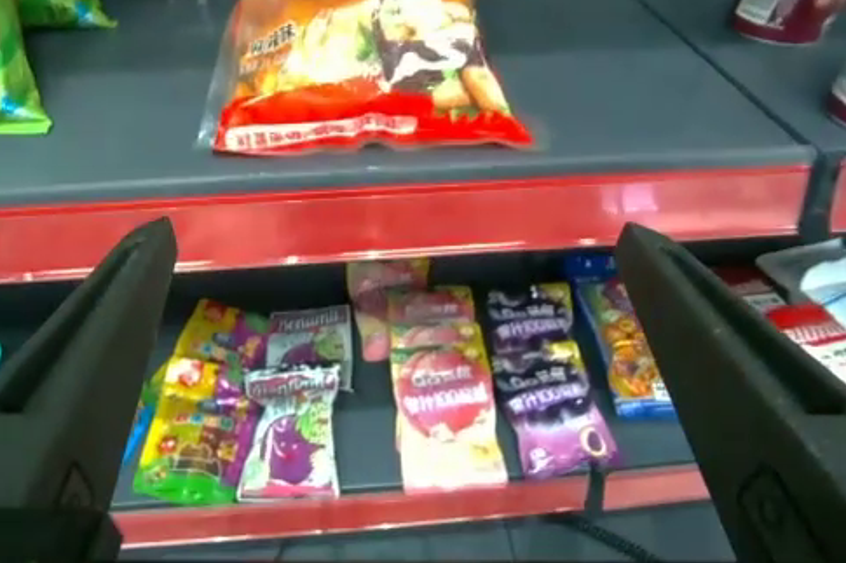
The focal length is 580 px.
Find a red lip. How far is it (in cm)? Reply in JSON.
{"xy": [321, 220], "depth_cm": 30.4}
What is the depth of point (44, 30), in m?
0.439
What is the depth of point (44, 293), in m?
0.787
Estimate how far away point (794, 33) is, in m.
0.409
